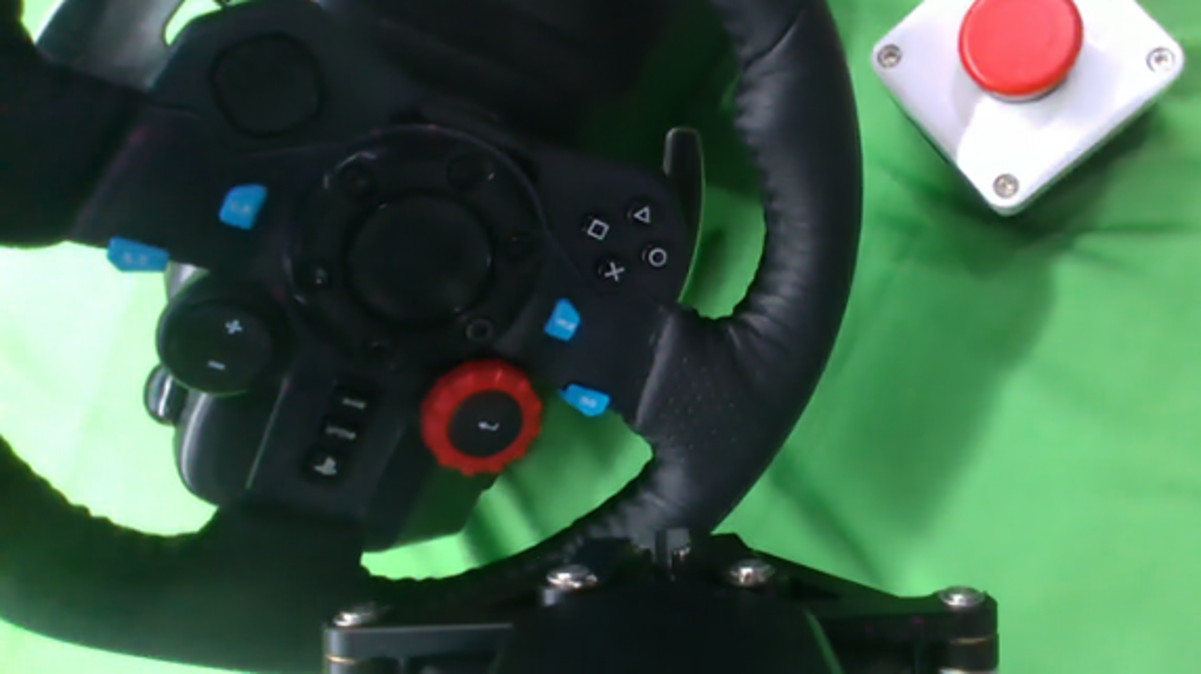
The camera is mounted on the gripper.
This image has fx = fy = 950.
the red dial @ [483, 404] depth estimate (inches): 11
